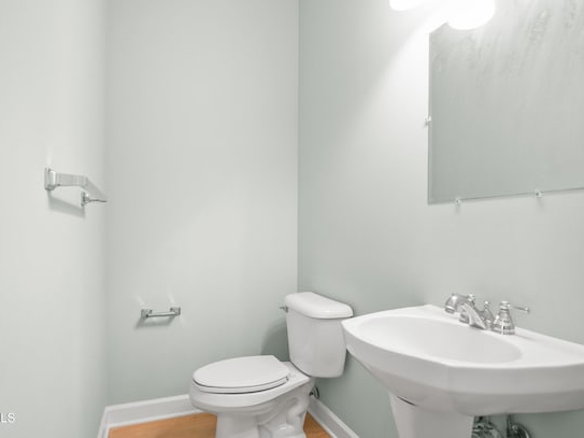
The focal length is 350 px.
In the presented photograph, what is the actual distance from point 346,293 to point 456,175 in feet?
2.54

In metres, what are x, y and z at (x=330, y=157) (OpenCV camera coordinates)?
(0.20, -0.32, 1.85)

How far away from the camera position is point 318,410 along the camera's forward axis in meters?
1.93

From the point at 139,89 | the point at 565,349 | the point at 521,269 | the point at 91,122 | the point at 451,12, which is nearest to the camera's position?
the point at 565,349

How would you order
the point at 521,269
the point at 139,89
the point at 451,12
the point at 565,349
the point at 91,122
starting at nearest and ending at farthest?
the point at 565,349, the point at 521,269, the point at 451,12, the point at 91,122, the point at 139,89

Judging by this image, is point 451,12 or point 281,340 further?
point 281,340

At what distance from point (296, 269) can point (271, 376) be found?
29.6 inches

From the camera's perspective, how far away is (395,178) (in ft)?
4.59

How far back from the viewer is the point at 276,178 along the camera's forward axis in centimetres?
214

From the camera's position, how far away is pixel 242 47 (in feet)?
6.77

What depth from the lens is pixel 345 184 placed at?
171cm

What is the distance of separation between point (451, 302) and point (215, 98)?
1622 millimetres

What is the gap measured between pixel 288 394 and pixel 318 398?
0.38 meters

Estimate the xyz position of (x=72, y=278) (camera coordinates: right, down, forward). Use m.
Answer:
(-0.68, 0.18, 1.06)

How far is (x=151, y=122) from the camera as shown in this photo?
1.87 metres

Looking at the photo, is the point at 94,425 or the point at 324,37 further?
the point at 324,37

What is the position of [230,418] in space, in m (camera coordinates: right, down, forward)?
(-0.27, 0.87, 1.52)

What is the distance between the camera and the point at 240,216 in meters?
2.05

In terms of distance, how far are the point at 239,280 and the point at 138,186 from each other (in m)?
0.77

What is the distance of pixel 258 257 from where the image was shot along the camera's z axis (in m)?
2.09

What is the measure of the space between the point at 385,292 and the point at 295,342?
589 millimetres

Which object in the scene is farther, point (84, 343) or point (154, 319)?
point (154, 319)

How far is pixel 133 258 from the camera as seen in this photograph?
1.83 metres
